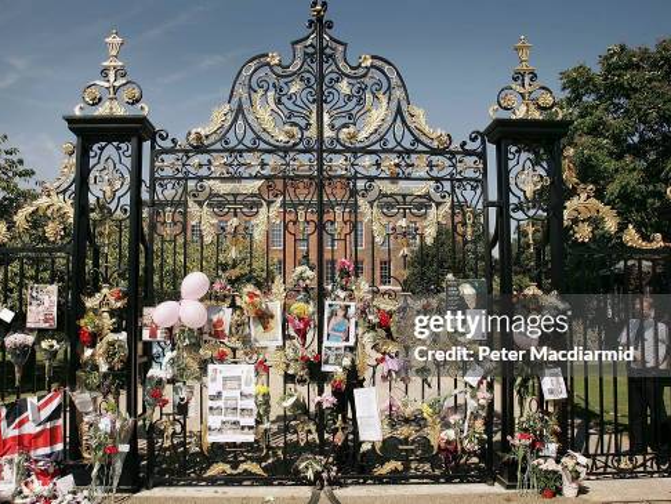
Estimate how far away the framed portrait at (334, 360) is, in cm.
619.1
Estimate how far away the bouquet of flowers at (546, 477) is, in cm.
581.6
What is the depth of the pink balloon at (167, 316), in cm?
590.6
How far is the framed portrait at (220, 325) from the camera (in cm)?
625.4
